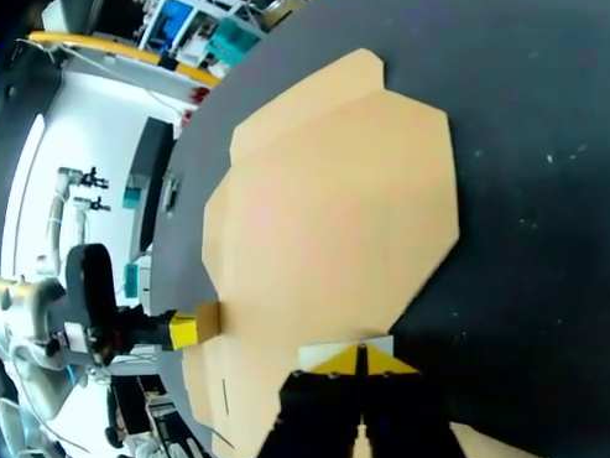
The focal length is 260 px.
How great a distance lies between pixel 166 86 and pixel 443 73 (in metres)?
3.643

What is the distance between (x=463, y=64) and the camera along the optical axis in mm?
101

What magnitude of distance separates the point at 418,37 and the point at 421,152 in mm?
96

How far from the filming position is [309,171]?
6.73 inches

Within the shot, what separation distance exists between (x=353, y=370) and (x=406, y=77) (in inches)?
6.14

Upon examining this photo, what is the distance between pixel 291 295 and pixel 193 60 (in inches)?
130.70

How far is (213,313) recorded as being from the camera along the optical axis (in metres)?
0.237

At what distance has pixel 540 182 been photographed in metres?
0.070

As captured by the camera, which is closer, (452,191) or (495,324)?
(495,324)

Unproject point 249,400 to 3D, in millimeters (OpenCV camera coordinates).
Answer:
(-57, 148, 191)

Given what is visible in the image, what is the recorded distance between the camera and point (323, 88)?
0.176 m

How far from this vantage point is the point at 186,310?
0.340 metres

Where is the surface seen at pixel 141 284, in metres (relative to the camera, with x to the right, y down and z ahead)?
(-1.736, 0.514, 2.273)

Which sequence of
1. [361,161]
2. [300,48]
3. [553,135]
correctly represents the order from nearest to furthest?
1. [553,135]
2. [361,161]
3. [300,48]

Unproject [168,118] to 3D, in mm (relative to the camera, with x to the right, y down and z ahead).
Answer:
(-1891, -1473, 2915)

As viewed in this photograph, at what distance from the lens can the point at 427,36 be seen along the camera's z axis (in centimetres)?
12.1

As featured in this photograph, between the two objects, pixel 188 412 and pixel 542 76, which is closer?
pixel 542 76

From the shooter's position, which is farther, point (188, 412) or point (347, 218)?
point (188, 412)

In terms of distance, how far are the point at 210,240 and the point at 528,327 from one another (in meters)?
0.281

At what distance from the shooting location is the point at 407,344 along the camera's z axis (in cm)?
10.2

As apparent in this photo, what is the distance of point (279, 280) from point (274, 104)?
15.6 cm

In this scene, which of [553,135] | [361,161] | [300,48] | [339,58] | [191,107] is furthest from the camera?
[191,107]

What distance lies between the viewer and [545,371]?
5.4 centimetres
